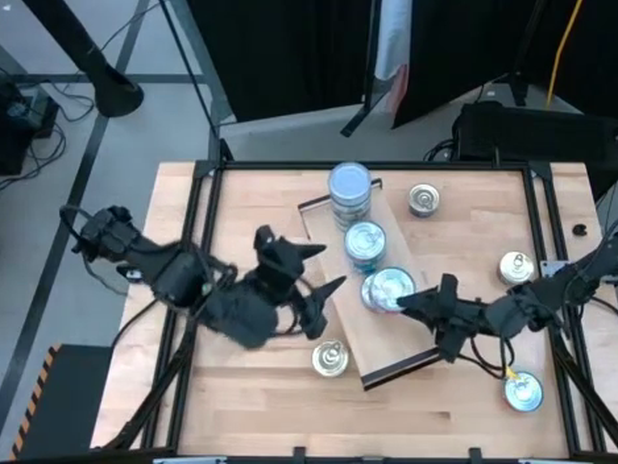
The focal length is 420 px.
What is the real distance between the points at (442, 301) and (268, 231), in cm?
29.4
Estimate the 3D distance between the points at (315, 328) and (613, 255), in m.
0.485
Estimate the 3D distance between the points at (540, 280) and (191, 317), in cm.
55.3
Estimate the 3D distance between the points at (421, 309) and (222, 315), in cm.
37.6
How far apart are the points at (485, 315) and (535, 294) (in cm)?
9.3
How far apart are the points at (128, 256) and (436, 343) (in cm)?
54.9
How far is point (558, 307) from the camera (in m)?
0.700
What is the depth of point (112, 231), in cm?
58.8
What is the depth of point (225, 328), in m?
0.473
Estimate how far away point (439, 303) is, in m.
0.674
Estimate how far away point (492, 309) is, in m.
0.652
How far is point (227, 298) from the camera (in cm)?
47.5
